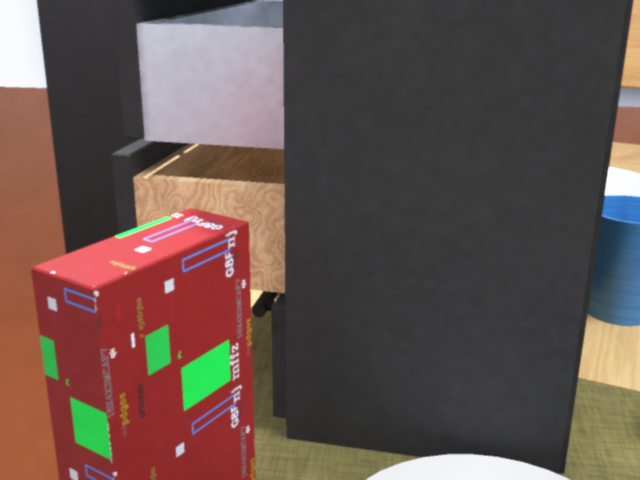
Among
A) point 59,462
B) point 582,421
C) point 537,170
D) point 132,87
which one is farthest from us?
point 582,421

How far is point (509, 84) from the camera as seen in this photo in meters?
0.386

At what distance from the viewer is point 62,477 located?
34.0 cm

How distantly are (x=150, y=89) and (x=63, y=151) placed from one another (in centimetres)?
145.3

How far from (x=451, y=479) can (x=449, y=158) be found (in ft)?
0.599

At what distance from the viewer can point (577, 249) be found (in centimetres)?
40.7

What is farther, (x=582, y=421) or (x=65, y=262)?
(x=582, y=421)

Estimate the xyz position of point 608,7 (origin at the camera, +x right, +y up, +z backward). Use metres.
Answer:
(0.137, 0.111, -0.364)

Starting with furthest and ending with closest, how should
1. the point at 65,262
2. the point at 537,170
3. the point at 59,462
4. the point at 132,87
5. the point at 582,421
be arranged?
the point at 582,421
the point at 132,87
the point at 537,170
the point at 59,462
the point at 65,262

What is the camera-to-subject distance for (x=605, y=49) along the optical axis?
37.1cm

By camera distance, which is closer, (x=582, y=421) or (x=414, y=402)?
(x=414, y=402)

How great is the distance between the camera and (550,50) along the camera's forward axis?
1.235 ft

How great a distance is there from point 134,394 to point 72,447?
3.9 centimetres

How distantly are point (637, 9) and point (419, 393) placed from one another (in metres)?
1.707

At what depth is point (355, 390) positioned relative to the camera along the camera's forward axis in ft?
1.532

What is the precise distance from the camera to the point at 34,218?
278.9 centimetres

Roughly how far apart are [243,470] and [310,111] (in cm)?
19.3

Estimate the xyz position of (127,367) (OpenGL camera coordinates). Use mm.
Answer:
(-78, -52, -311)

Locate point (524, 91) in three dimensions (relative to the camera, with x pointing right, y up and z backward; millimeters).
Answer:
(103, 75, -386)

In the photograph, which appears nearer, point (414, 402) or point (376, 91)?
point (376, 91)

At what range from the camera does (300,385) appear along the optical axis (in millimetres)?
474

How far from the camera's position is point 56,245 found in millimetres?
2537

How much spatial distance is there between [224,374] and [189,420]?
0.092 ft
